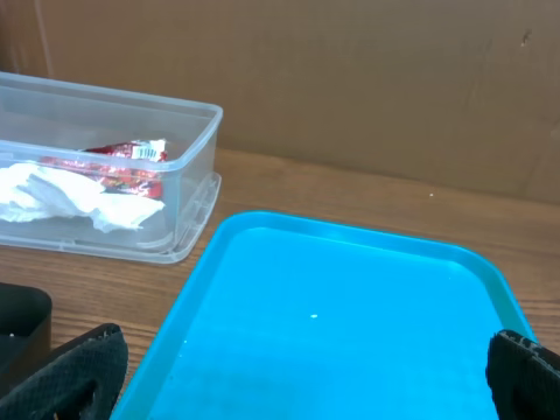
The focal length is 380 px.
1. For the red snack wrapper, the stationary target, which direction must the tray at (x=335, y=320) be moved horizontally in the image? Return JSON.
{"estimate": "left"}
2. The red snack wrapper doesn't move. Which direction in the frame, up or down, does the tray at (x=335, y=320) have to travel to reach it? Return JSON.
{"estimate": "up"}
